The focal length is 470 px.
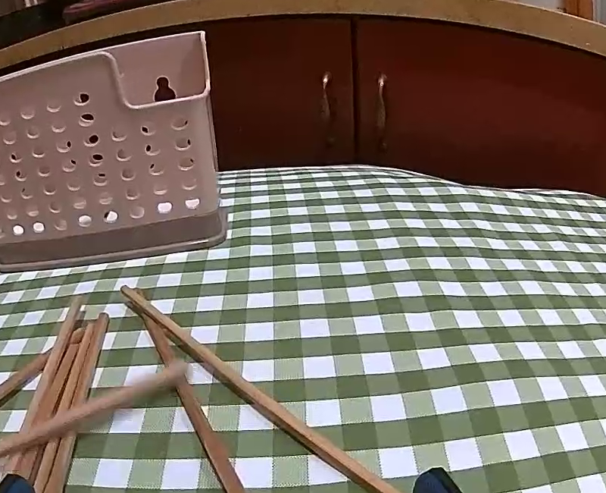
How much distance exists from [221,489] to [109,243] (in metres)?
0.207

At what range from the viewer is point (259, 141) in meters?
0.674

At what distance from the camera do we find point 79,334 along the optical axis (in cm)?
23.3

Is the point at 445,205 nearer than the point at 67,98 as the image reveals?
No

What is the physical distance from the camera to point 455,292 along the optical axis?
0.270 meters

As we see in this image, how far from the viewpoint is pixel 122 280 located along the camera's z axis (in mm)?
287

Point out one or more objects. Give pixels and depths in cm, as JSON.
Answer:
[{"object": "green checked tablecloth", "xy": [483, 333], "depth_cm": 23.6}, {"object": "red cabinets", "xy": [445, 98], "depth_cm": 56.3}]

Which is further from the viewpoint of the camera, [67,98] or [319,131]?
[319,131]

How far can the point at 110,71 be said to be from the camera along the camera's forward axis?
0.250 meters

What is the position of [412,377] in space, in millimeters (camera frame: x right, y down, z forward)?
(53, 59, 209)

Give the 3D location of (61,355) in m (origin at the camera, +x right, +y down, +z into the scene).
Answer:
(-0.124, 0.053, 0.212)

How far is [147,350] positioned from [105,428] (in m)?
0.054

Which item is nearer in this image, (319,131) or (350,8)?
(350,8)

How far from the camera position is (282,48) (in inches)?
23.35

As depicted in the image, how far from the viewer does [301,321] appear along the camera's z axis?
9.72 inches

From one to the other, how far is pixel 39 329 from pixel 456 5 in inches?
21.35

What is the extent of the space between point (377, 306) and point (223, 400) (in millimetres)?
105

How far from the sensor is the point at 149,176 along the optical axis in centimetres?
28.9
